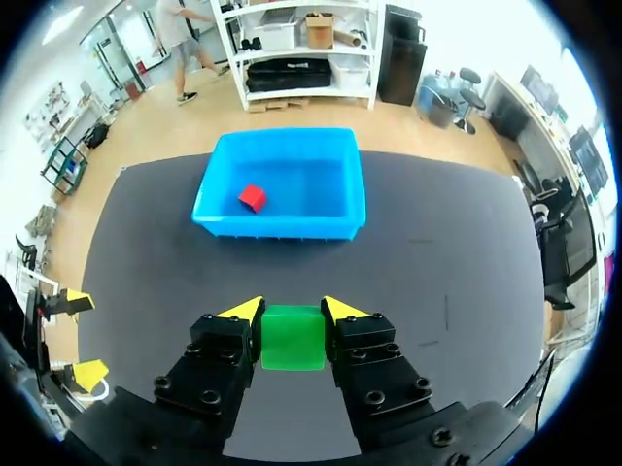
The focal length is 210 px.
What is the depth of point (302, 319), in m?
0.096
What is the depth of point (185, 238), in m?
0.316
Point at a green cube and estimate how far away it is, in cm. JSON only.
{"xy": [293, 329], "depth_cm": 9.5}
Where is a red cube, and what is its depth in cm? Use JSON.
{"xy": [254, 198], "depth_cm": 30.3}
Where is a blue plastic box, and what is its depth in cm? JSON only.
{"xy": [307, 170], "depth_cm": 35.4}
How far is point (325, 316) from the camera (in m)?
0.099
